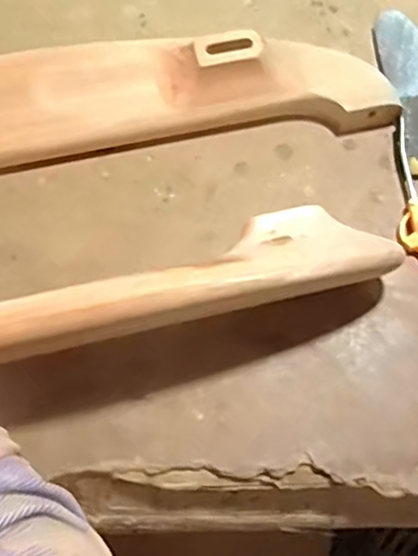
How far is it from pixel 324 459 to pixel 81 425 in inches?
8.60

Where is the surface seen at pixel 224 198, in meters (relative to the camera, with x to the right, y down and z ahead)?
(0.017, -0.085, 0.619)

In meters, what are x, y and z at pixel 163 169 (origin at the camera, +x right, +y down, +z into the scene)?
(-0.049, -0.118, 0.631)

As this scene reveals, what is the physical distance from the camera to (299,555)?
48.46 inches

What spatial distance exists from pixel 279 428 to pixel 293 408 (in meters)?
0.023

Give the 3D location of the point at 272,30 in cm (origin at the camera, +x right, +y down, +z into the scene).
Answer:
(7.9, -30.6, 69.8)

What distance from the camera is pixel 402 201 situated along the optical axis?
2.006ft

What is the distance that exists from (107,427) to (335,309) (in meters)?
0.243

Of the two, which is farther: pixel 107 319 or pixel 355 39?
pixel 355 39

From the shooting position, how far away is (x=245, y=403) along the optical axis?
1.793 ft

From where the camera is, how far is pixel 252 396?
0.549 meters

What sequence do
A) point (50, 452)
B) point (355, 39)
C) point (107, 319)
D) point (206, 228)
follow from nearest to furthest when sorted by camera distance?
point (107, 319), point (50, 452), point (206, 228), point (355, 39)

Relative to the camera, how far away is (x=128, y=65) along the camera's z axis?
63.3cm

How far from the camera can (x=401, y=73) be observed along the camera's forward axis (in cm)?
65.0

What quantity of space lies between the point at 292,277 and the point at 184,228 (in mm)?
185

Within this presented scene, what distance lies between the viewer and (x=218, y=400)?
549 millimetres

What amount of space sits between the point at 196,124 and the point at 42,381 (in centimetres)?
30.3

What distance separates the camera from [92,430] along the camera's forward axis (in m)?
0.550

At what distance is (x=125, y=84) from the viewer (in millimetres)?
622

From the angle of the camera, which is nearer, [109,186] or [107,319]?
[107,319]

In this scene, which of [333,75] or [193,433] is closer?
[193,433]

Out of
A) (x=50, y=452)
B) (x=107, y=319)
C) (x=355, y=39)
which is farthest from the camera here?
(x=355, y=39)

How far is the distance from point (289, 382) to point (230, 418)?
0.065 m
